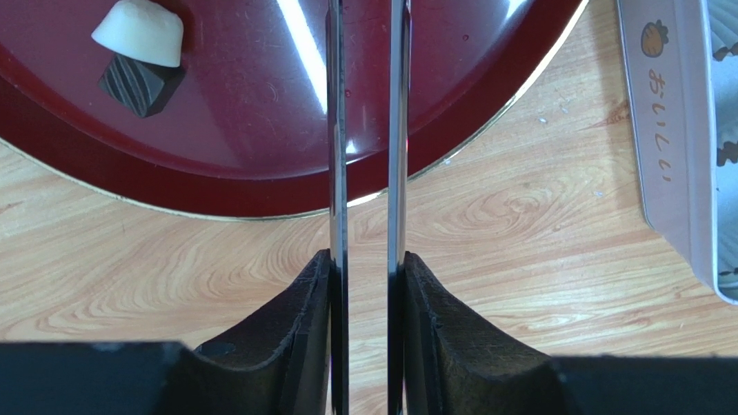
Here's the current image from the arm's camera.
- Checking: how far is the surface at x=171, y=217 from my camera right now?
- approx. 9.8 inches
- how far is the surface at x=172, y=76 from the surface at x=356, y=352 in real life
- approx. 8.0 inches
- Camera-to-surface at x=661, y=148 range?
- approx. 7.5 inches
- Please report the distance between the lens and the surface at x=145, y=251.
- approx. 10.3 inches
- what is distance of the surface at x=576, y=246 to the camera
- approx. 9.8 inches
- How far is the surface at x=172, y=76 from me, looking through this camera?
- approx. 7.7 inches
